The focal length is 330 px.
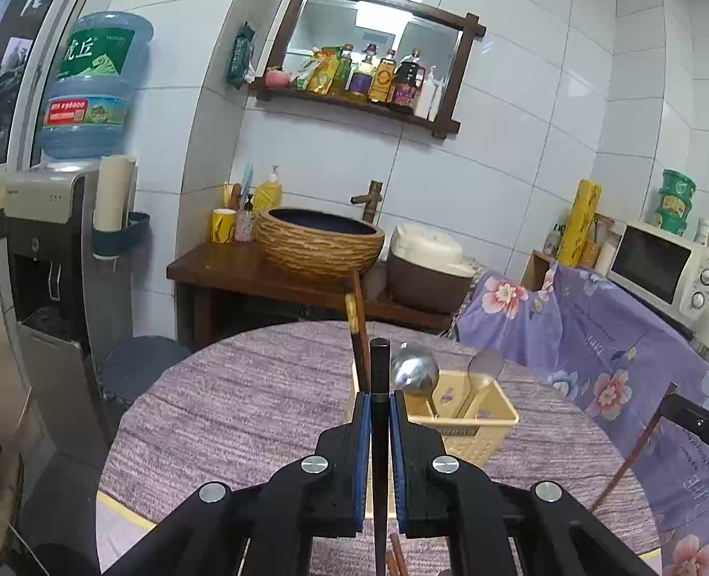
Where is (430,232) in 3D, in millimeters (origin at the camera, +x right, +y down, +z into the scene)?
(213, -159, 915)

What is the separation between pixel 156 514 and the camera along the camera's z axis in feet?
0.714

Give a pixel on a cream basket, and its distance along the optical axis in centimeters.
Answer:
(479, 430), 23.5 centimeters

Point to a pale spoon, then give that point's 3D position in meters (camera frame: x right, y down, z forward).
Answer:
(485,373), at (0.122, 0.079, 0.285)

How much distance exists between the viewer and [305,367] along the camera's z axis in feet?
1.671

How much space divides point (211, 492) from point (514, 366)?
2.293ft

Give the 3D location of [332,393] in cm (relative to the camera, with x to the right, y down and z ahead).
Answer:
(-3.3, 15.3, 46.6)

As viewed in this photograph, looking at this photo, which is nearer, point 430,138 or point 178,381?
point 178,381

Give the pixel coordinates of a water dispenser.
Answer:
(50,257)

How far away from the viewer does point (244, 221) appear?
1.068 meters

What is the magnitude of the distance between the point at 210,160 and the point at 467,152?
36.07 inches

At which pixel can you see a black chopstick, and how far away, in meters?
[380,365], 0.117 meters

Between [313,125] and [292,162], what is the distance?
0.520ft

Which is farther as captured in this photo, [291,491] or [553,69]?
[553,69]

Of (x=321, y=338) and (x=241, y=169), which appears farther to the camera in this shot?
(x=241, y=169)

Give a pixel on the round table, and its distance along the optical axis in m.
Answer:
(250, 403), 0.407 m

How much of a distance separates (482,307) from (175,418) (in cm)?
79.0

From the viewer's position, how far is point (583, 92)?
3.379 feet

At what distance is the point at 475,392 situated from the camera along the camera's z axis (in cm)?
29.4

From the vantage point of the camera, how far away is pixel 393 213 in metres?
1.232

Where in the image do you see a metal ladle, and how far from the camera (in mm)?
(415, 370), 282 mm

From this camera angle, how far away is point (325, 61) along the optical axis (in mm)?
945

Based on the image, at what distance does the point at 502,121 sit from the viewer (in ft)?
3.619
